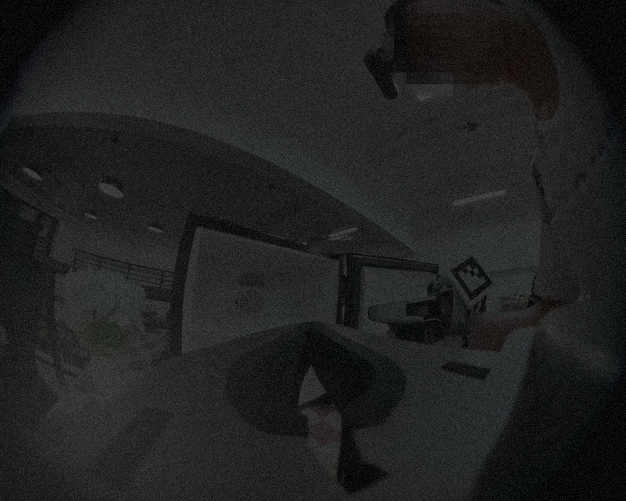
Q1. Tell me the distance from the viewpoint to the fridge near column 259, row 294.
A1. 18.6 in

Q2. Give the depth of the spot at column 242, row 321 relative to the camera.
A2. 14.6 in

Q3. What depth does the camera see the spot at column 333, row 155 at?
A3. 72.4 in

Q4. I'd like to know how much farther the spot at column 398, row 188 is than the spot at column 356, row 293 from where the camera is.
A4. 103.6 in

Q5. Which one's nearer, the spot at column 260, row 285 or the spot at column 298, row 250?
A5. the spot at column 298, row 250

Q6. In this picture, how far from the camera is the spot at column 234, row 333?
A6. 10.6 in

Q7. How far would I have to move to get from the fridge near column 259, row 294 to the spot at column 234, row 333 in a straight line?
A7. 8.2 in

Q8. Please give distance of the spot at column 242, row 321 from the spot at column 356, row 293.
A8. 13.0 in

